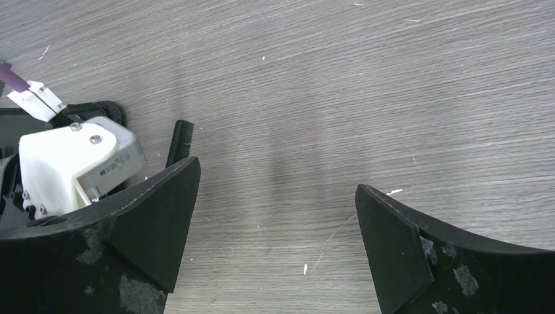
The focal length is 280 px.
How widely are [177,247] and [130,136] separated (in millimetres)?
84

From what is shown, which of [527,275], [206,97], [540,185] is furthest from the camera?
[206,97]

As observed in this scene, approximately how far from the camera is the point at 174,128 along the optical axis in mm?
292

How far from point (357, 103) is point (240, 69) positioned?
11.8 cm

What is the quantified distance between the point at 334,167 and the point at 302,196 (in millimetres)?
37

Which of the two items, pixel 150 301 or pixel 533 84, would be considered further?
pixel 533 84

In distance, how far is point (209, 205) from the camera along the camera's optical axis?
0.892 feet

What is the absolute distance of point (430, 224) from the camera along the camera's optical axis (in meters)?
0.090

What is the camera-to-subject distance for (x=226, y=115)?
276 mm

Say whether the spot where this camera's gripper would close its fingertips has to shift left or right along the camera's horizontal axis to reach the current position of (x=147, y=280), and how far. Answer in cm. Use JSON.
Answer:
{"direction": "left", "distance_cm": 4.3}

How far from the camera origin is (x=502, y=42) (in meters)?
0.210

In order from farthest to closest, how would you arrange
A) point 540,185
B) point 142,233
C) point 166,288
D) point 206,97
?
point 206,97, point 540,185, point 166,288, point 142,233

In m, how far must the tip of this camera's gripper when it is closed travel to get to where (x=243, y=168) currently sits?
0.119

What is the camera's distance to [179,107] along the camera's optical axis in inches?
11.56

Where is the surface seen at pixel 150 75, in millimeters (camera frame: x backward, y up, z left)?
(-309, 91, 142)

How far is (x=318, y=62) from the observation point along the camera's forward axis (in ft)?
0.828

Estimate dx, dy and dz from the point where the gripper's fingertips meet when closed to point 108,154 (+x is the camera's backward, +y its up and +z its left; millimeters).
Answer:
(-12, 19, 95)

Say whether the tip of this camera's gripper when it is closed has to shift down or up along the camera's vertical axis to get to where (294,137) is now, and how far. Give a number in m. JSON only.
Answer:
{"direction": "up", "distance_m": 0.035}

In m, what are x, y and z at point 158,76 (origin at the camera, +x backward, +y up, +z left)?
(-0.305, 0.088, 0.131)

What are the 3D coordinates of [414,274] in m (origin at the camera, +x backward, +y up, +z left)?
(-0.086, -0.036, -0.041)

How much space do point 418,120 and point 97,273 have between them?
8.90 inches

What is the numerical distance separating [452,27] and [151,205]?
9.85 inches

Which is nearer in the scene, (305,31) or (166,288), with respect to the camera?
(166,288)

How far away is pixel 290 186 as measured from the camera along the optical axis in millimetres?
250

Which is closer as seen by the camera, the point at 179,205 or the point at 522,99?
the point at 179,205

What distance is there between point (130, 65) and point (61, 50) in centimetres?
11.7

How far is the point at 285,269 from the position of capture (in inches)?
9.62
